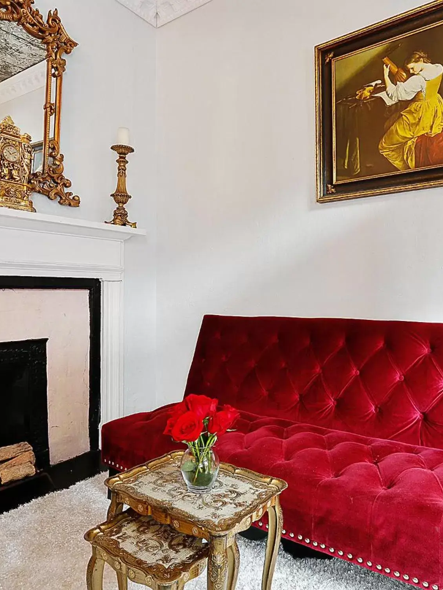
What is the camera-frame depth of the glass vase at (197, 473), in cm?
133.4
